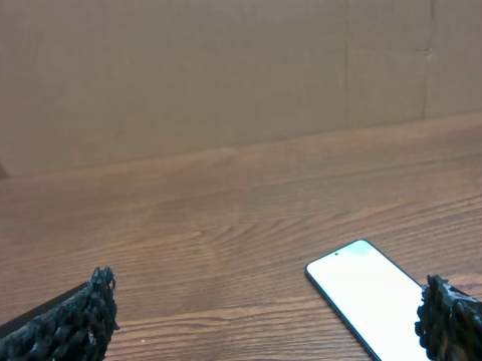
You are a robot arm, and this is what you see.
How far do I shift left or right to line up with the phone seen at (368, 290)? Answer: 0.085 metres right.
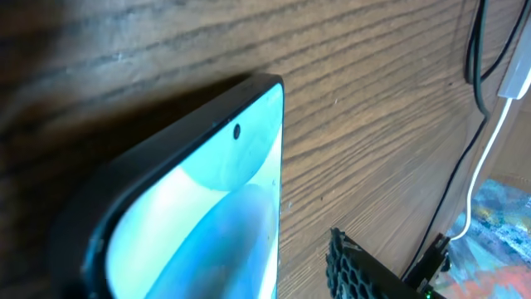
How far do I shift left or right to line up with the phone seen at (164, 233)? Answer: 0.019 metres left.
